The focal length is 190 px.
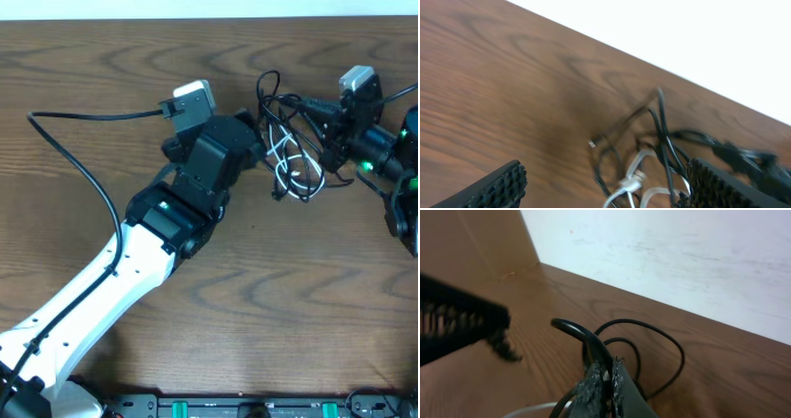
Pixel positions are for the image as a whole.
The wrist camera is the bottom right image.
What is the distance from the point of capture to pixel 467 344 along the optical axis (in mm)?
107

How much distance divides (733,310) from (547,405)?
16.05 inches

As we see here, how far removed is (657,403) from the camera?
0.974 feet

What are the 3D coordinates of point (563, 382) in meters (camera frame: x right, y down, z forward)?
(-0.078, 0.135, 0.364)

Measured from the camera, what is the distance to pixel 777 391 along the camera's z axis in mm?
277

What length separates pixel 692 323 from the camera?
1.386 feet

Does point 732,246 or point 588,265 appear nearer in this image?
point 732,246

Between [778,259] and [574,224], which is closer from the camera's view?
[778,259]

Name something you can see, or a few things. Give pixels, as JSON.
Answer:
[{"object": "black cable", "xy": [579, 332]}]

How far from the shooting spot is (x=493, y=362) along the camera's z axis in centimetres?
44.8

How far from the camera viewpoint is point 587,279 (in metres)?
0.704

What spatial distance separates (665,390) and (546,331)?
33.1 cm

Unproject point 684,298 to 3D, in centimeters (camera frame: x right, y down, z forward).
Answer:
(19.5, -3.5, 45.2)

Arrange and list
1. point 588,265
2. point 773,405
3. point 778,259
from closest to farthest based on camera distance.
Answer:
point 773,405
point 778,259
point 588,265

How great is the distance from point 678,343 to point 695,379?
8.2cm

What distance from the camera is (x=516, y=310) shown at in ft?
2.047

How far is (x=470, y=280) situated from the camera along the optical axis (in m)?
0.786

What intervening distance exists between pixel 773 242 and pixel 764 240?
1.1 cm
